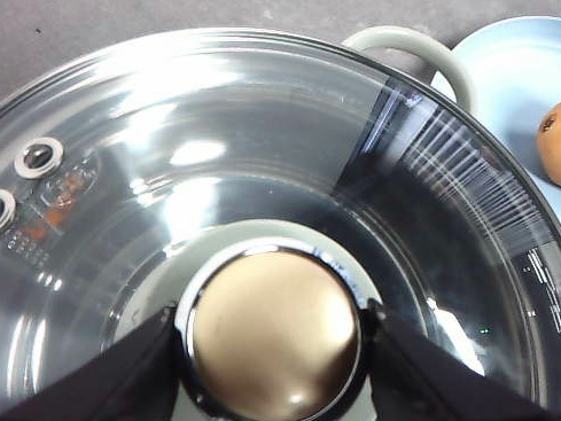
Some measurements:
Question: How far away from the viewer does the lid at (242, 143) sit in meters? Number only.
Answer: 0.200

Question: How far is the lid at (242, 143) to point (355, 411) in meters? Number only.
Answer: 0.110

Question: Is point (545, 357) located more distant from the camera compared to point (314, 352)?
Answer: Yes.

